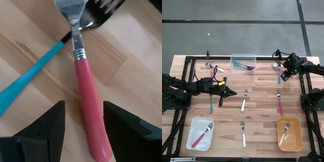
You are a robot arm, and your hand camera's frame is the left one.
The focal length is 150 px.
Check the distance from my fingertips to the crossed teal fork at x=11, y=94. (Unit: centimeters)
6.7 centimeters
